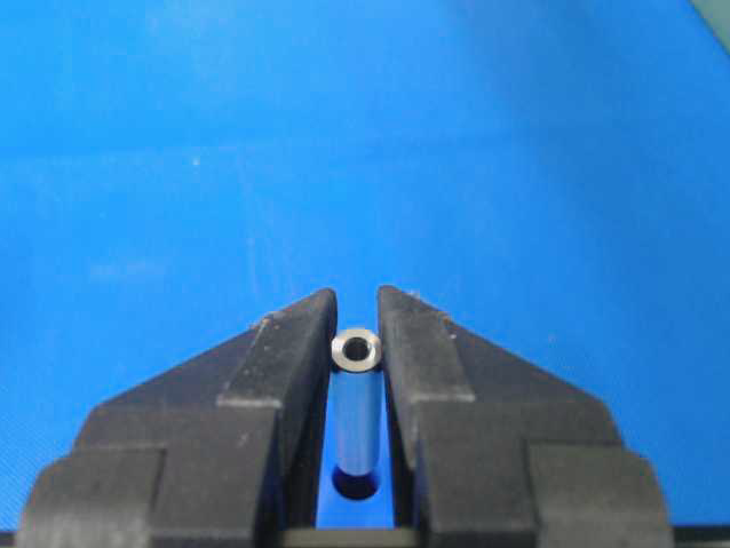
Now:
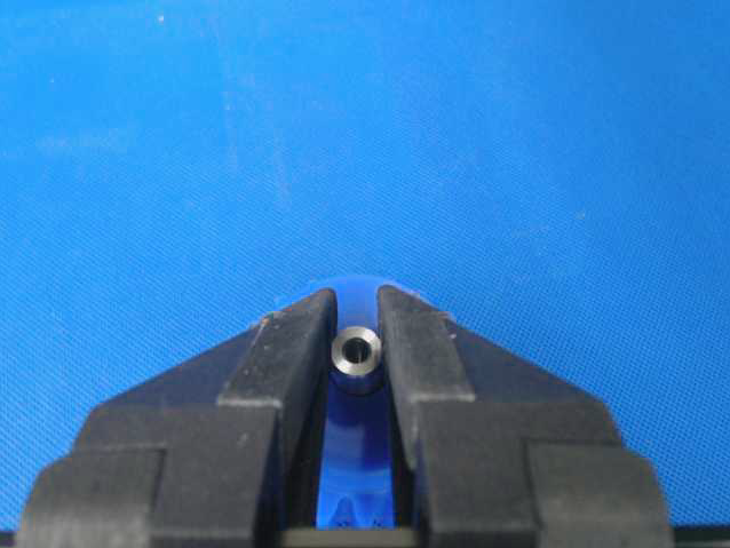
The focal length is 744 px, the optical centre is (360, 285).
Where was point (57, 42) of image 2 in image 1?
[111, 186]
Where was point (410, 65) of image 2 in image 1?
[408, 212]
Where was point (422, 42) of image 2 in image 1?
[419, 192]
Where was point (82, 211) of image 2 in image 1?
[129, 335]
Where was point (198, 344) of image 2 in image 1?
hidden
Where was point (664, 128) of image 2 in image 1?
[623, 272]
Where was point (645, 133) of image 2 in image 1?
[607, 275]
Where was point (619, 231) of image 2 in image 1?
[583, 362]
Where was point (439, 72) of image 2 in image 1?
[433, 218]
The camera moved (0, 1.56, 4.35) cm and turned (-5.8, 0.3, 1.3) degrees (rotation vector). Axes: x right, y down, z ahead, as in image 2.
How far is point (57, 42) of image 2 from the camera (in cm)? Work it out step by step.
Match in image 1: (111, 186)
Lens distortion: small
Corrected for the turn = (111, 186) rotated by (5.8, -0.3, -1.3) degrees = (99, 114)
Shift in y = 114 - 42 = 72 px
Pixels from centre = 114 - 285 = -171 px
Depth = (focal length * move down - pixels from centre * move ahead) / shift = (744 * 1.56 - (-171) * 4.35) / 72 = (1160.64 - (-743.85)) / 72 = 1904.49 / 72 = 26.5 cm
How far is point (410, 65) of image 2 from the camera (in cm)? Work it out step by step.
Match in image 1: (408, 212)
Lens distortion: small
Corrected for the turn = (408, 212) rotated by (5.8, -0.3, -1.3) degrees = (402, 134)
Shift in y = 134 - 65 = 69 px
Pixels from centre = 134 - 285 = -151 px
Depth = (focal length * move down - pixels from centre * move ahead) / shift = (744 * 1.56 - (-151) * 4.35) / 69 = (1160.64 - (-656.85)) / 69 = 1817.49 / 69 = 26.3 cm
